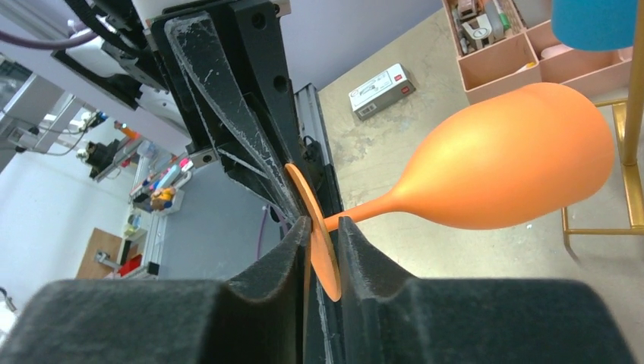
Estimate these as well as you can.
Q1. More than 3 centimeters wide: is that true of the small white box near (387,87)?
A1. Yes

